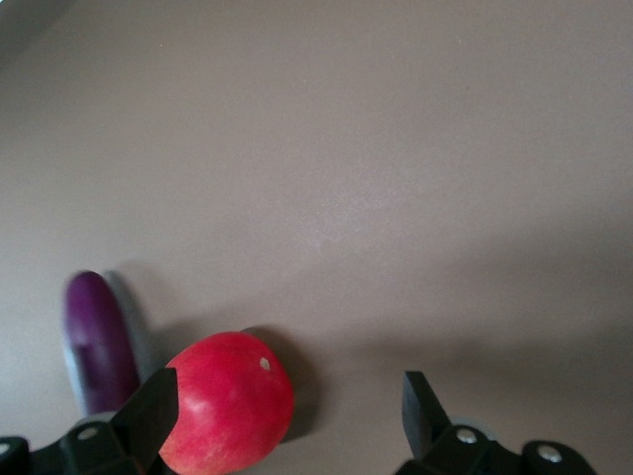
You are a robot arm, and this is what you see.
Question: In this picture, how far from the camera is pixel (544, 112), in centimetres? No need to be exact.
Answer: It's 19 centimetres away.

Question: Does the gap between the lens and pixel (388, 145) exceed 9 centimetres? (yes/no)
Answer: yes

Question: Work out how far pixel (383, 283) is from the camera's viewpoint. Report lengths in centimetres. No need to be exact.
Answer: Maybe 22 centimetres.

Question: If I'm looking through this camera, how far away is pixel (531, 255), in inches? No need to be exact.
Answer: About 8 inches.

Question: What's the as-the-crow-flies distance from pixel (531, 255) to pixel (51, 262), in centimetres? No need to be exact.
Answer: My estimate is 36 centimetres.

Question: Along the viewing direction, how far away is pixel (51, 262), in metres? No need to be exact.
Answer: About 0.33 metres.

